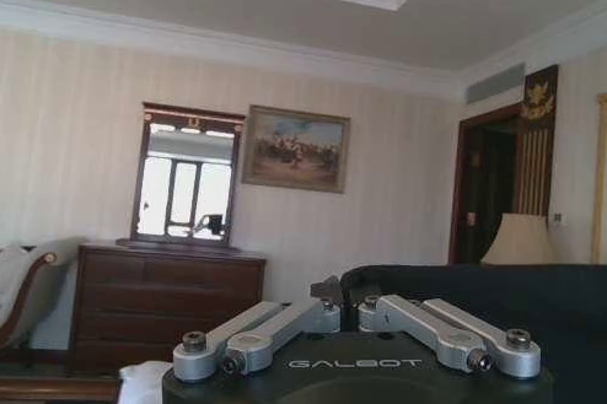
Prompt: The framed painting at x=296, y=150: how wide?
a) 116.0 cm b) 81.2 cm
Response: b)

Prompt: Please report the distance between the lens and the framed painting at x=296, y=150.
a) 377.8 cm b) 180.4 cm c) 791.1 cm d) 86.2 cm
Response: a)

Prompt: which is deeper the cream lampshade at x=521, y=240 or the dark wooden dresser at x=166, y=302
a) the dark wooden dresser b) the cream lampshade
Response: a)

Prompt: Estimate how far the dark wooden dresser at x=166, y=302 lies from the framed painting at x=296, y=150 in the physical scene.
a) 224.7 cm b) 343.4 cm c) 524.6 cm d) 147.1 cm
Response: d)

